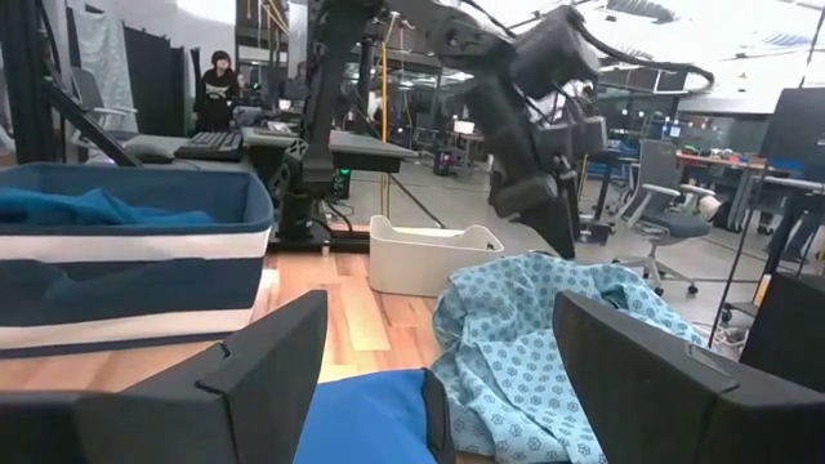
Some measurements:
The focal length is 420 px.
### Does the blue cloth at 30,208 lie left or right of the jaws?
left

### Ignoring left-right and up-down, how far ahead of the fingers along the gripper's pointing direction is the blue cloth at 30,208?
21.8 cm

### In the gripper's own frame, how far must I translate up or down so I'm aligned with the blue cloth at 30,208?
down: 3.9 cm

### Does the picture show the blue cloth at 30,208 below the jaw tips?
no

